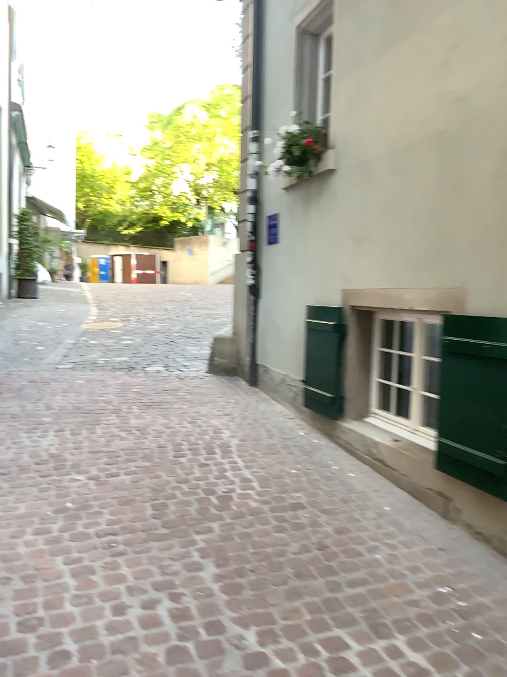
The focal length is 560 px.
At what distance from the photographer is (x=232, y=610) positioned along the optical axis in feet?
7.07

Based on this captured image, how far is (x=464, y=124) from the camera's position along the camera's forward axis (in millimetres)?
2928

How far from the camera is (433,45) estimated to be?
125 inches

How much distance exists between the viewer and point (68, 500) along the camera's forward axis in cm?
308

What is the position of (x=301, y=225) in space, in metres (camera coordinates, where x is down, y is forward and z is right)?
(-0.93, 4.96, 0.43)

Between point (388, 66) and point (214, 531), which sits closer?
point (214, 531)

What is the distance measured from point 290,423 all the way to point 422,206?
2146mm

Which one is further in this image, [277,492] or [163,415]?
[163,415]

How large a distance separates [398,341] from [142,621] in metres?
2.66

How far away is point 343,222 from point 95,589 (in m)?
2.99

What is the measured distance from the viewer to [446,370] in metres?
2.91

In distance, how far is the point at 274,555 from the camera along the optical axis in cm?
257

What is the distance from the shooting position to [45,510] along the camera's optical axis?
2.95 m

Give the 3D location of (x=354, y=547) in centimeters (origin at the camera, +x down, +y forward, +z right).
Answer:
(102, 266, 48)

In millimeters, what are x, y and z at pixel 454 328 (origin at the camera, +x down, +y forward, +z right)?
(-16, 2877, 1030)

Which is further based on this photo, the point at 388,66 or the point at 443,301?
the point at 388,66

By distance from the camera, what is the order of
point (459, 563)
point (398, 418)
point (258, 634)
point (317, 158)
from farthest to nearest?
point (317, 158), point (398, 418), point (459, 563), point (258, 634)

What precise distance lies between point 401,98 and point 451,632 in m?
2.90

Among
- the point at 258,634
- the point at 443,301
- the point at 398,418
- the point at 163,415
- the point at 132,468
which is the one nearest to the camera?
the point at 258,634

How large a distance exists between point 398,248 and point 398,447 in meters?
1.25

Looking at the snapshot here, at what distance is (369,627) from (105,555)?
1.18m

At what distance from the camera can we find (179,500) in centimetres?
312

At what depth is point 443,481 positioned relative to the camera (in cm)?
310
